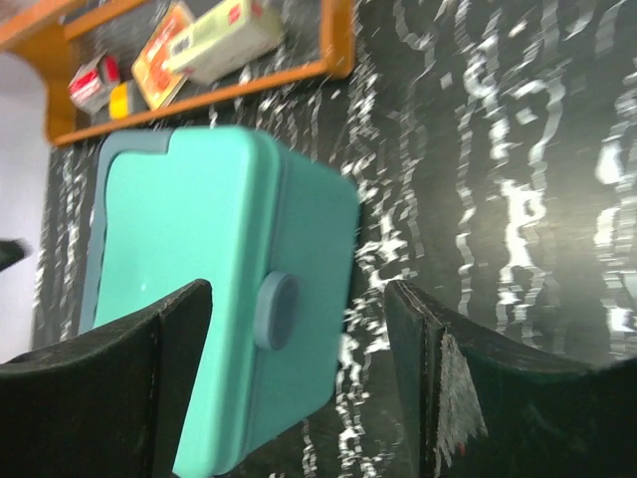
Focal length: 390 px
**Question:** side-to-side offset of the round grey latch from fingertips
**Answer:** Left by 0.016 m.

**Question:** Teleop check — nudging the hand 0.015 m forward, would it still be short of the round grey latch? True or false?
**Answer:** True.

